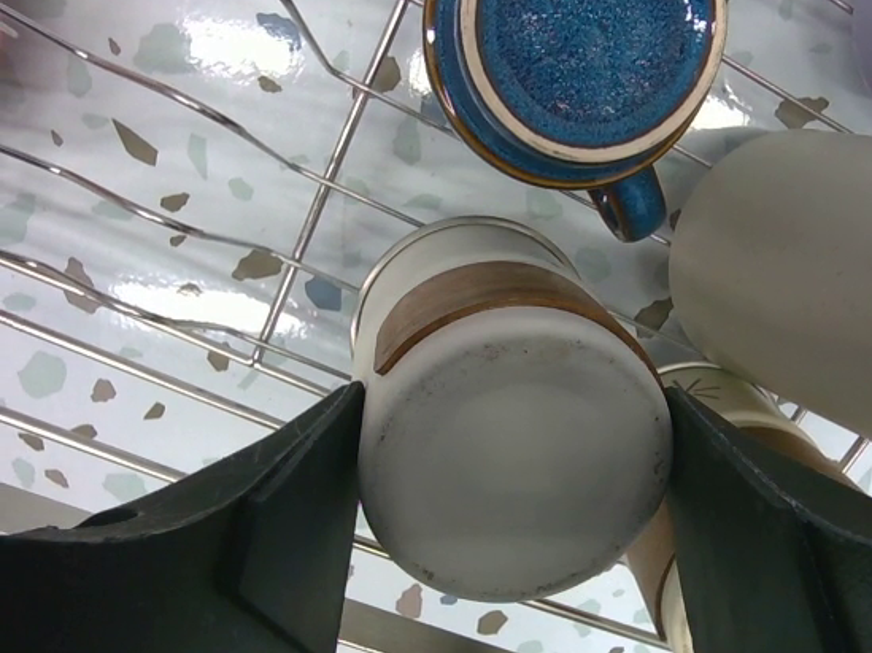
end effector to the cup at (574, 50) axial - 1.2 inches.
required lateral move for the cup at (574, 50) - Right.
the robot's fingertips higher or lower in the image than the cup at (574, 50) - Lower.
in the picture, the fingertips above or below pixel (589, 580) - Above.
